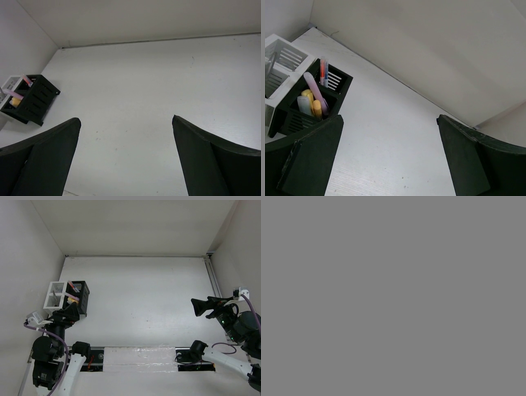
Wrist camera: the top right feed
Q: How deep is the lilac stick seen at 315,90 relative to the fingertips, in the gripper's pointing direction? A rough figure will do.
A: 16 cm
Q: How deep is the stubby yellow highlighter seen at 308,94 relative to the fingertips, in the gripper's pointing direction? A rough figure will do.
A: 15 cm
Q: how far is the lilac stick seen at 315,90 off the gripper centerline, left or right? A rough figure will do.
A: 17 cm to the left
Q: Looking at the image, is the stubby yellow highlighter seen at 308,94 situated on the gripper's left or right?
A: left
